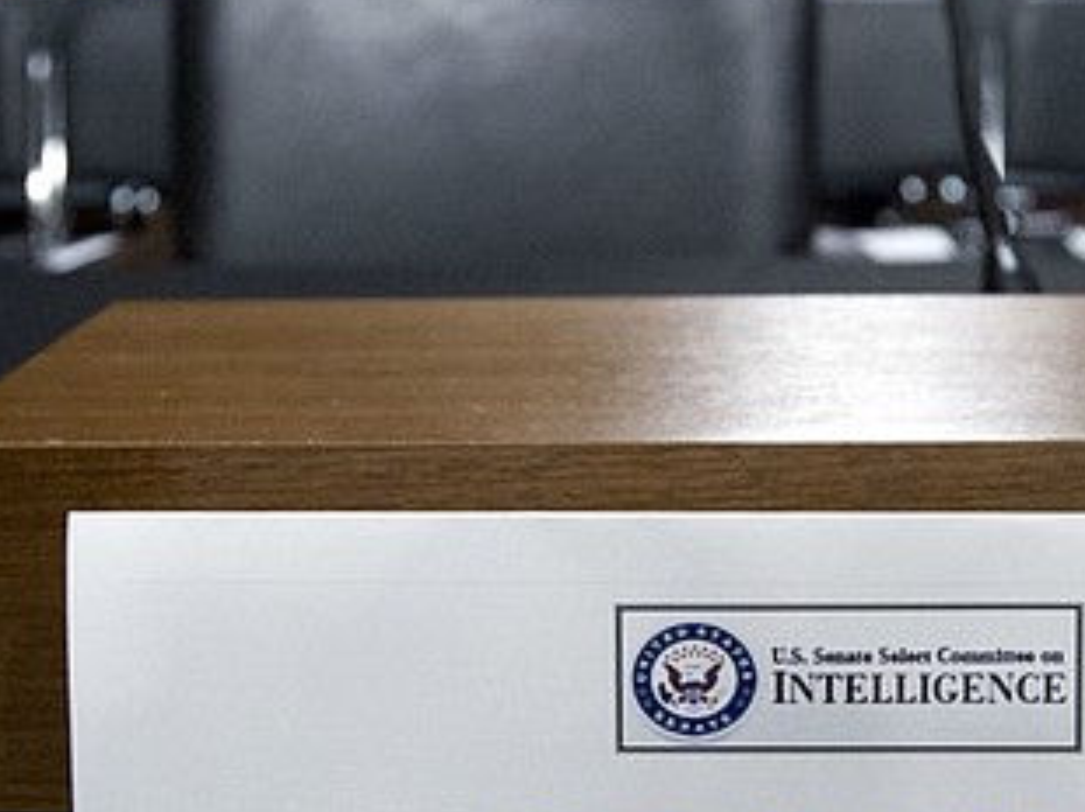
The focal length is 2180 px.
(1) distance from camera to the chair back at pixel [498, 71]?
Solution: It's roughly 164.2 centimetres from the lens.
